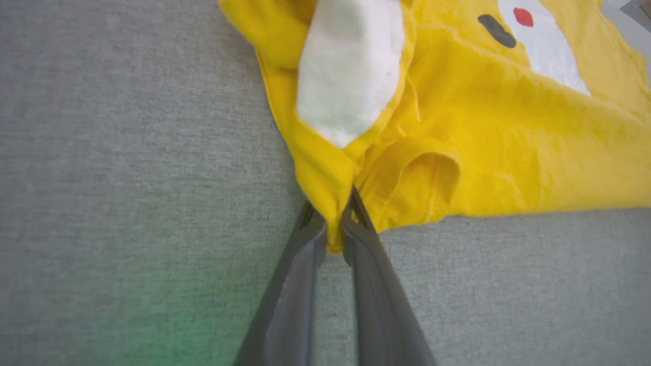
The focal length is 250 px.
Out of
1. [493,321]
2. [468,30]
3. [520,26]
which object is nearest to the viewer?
[493,321]

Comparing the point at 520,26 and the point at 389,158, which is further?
the point at 520,26

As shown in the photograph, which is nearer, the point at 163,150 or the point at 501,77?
the point at 163,150

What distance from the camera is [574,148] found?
0.485ft

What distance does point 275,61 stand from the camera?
97 mm

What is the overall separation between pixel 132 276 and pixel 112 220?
2.0 cm

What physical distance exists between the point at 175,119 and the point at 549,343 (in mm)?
206

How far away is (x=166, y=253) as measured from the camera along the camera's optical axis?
82 millimetres

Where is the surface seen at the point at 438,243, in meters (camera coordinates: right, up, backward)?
(0.051, -0.031, -0.111)

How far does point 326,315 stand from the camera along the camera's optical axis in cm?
9.2

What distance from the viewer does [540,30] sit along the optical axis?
0.577 feet

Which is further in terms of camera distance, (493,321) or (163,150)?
(493,321)

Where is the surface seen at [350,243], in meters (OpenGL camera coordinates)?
(0.008, -0.021, -0.076)

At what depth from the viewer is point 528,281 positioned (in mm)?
122

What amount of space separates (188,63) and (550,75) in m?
0.216

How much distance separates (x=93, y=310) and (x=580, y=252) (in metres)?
0.232

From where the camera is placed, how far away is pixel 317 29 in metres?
0.081

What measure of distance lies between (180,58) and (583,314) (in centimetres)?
24.3

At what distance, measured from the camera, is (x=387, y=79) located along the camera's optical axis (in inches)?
3.16

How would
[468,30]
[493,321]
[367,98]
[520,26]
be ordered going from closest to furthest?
[367,98], [493,321], [468,30], [520,26]

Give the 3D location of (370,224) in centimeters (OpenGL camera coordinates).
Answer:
(1.5, -1.6, -8.0)

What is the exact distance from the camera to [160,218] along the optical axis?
3.30 inches

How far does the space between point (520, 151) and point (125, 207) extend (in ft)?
0.588
